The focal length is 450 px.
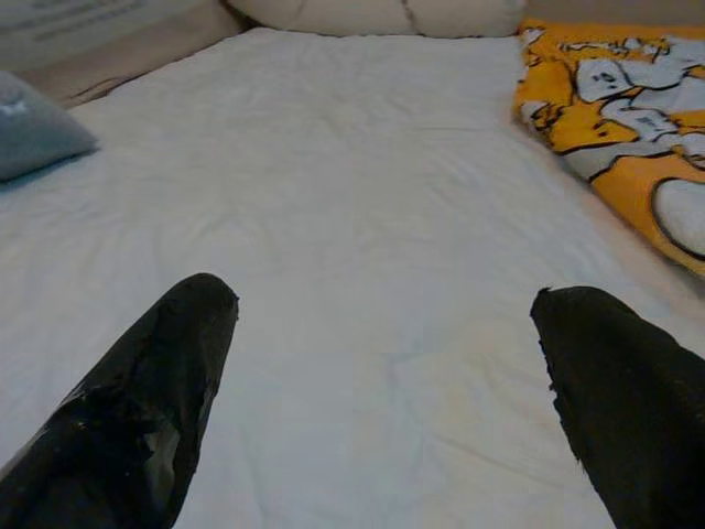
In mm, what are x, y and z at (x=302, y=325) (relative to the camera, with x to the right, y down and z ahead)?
(-38, 50, 354)

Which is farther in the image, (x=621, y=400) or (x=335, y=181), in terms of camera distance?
(x=335, y=181)

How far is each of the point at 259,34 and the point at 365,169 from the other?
0.72 m

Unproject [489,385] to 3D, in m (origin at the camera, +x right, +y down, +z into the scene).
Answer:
(0.095, 0.084, 0.307)

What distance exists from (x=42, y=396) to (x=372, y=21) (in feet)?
3.31

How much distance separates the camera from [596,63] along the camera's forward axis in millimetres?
694

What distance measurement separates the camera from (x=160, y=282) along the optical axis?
39.4 centimetres

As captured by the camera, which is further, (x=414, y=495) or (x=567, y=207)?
(x=567, y=207)

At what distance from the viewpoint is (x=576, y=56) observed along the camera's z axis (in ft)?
2.72

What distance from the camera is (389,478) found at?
0.857 ft

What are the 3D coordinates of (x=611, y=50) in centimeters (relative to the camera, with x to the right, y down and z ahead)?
(50.7, -41.2, 86.4)

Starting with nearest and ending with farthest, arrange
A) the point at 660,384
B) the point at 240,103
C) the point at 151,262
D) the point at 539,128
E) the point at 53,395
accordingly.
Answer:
the point at 660,384 < the point at 53,395 < the point at 151,262 < the point at 539,128 < the point at 240,103

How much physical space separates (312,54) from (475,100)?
1.289 feet

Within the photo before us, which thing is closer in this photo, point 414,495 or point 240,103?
point 414,495

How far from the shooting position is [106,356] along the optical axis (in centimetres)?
6.7

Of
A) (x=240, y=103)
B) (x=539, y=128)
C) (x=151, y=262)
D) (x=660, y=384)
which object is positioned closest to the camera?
(x=660, y=384)

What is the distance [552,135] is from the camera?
0.55m

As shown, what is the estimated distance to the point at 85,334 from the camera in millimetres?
349

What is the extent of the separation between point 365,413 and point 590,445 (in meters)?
0.23

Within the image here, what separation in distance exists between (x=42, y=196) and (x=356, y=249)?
1.196 ft

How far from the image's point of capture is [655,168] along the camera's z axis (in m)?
0.45

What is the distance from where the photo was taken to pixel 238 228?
1.493ft

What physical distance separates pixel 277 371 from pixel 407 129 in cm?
43.0
